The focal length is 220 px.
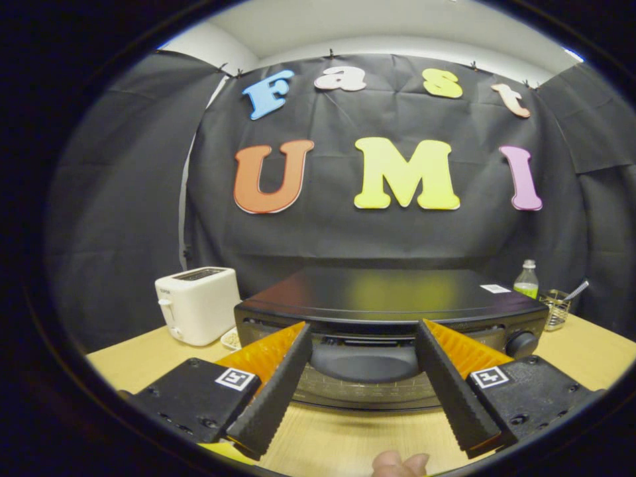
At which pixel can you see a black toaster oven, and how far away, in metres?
[391, 298], 0.202 metres

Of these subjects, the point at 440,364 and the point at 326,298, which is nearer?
the point at 440,364

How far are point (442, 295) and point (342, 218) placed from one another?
468 millimetres

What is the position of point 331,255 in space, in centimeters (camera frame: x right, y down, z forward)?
(3.9, 5.7, 63.5)

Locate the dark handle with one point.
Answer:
[364, 361]

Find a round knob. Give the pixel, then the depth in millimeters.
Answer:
(521, 345), 100 millimeters

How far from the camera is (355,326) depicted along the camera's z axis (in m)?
0.154

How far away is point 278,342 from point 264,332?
0.070 meters

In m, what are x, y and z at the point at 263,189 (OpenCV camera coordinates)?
(-0.194, -0.193, 0.716)

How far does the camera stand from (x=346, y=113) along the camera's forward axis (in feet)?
2.266

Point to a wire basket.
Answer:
[556,307]

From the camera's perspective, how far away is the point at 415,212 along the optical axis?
59.0 centimetres

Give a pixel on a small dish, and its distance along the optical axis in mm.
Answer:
(230, 340), 393 mm

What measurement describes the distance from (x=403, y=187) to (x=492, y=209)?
1.014ft

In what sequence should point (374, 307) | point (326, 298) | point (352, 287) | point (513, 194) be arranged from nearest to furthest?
point (374, 307)
point (326, 298)
point (352, 287)
point (513, 194)

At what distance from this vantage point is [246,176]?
2.421ft

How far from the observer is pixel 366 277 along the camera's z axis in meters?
0.295

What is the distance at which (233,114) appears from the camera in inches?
31.60

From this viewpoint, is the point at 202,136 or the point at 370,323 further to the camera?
the point at 202,136

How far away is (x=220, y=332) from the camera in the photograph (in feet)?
1.369

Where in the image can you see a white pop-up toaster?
(198, 304)

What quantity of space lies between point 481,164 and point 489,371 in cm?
78.8

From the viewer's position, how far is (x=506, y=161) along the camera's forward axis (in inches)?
20.11
